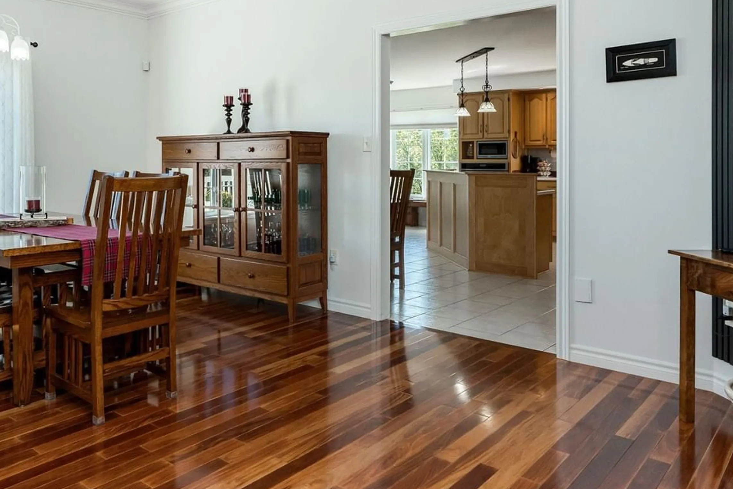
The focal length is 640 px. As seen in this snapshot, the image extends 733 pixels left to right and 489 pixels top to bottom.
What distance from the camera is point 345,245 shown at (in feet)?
15.5

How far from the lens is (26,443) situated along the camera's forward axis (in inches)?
95.9

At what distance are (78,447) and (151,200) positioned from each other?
1024 mm

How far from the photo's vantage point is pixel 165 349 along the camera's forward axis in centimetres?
298

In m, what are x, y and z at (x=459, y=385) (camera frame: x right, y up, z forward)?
(0.44, -0.68, 3.31)

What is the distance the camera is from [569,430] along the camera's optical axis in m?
2.83

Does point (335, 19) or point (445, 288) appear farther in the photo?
point (445, 288)

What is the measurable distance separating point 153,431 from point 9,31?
12.5ft

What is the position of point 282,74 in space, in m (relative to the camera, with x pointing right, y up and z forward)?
(-0.66, 1.35, 4.89)

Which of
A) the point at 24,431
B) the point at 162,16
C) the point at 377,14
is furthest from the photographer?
the point at 162,16

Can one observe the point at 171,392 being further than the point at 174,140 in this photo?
No

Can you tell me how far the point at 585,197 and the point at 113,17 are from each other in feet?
14.3

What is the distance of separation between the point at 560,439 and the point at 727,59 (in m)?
1.89

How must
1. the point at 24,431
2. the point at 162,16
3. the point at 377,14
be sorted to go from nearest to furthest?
1. the point at 24,431
2. the point at 377,14
3. the point at 162,16

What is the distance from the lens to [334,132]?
465cm

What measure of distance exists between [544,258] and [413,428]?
13.3 feet

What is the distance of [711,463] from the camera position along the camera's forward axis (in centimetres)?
260

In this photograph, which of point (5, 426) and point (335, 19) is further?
point (335, 19)

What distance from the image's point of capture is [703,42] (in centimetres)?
322

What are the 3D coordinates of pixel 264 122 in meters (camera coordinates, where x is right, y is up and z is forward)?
(-0.83, 0.99, 5.06)

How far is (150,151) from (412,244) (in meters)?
4.22

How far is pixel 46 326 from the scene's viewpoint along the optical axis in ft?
9.42

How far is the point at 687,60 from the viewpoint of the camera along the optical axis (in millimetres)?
3274
